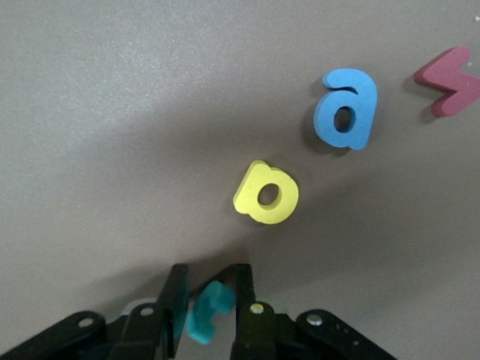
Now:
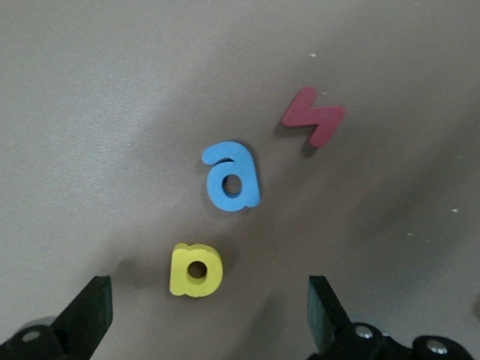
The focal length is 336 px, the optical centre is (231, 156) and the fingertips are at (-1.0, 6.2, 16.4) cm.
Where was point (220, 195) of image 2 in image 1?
[329, 123]
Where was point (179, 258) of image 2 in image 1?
[258, 174]
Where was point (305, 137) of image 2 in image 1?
[432, 101]
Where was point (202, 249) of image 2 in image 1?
[286, 174]
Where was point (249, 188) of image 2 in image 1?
[360, 128]
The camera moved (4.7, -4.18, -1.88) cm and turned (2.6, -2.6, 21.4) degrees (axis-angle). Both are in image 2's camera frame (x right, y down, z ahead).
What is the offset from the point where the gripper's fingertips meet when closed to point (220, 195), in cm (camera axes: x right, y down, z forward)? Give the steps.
Same point in image 1: (329, 123)
Lens distortion: small
Without the rotation = (329, 123) rotated by (-2.6, 2.6, -21.4) degrees = (329, 101)
Parallax in x = 329 − 220 = 109 px
Pixels from centre = 329 − 231 = 98 px
Depth = (focal length × move right − pixels from centre × move ahead) ÷ parallax = (336 × 4.7 − 98 × (-1.88)) ÷ 109 = (1579.2 − (-184.24)) ÷ 109 = 1763.44 ÷ 109 = 16.2 cm
Right of the camera = (x − centre x) × depth ÷ focal length = (220 − 231) × 16.2 ÷ 336 = -0.5 cm
Down from the camera = (y − centre y) × depth ÷ focal length = (195 − 156) × 16.2 ÷ 336 = 1.9 cm
Offset = (right, down, depth) − fingertips = (-0.5, 1.9, 16.2) − (-1.0, 6.2, 16.4) = (0.5, -4.3, -0.2) cm
Between the fingers? no
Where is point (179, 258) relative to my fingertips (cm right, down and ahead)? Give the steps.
Same point in image 1: (258, 174)
Lens distortion: small
Without the rotation = (258, 174) rotated by (-2.6, 2.6, -21.4) degrees = (281, 175)
Parallax in x = 281 − 179 = 102 px
Pixels from centre = 281 − 231 = 50 px
Depth = (focal length × move right − pixels from centre × move ahead) ÷ parallax = (336 × 4.7 − 50 × (-1.88)) ÷ 102 = (1579.2 − (-94)) ÷ 102 = 1673.2 ÷ 102 = 16.4 cm
Right of the camera = (x − centre x) × depth ÷ focal length = (179 − 231) × 16.4 ÷ 336 = -2.5 cm
Down from the camera = (y − centre y) × depth ÷ focal length = (258 − 156) × 16.4 ÷ 336 = 5.0 cm
Offset = (right, down, depth) − fingertips = (-2.5, 5.0, 16.4) − (-1.0, 6.2, 16.4) = (-1.5, -1.2, 0.0) cm
Between the fingers? maybe
